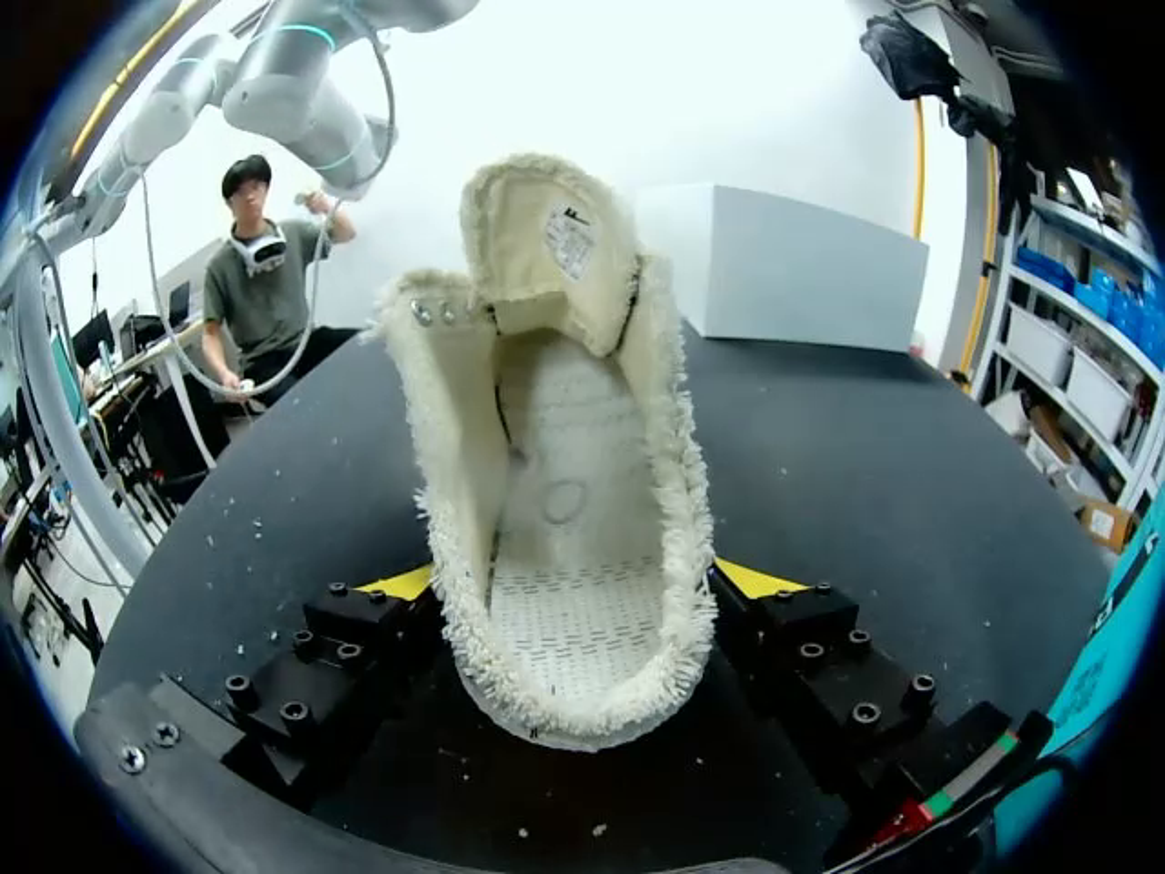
Need depth of the small printed label at (568, 232) from the camera.
(a) 437 mm
(b) 299 mm
(c) 204 mm
(d) 140 mm
(d) 140 mm
How wide must the gripper open to fit around the shoe at (539, 363)?
(a) 75 mm
(b) 161 mm
(c) 34 mm
(a) 75 mm
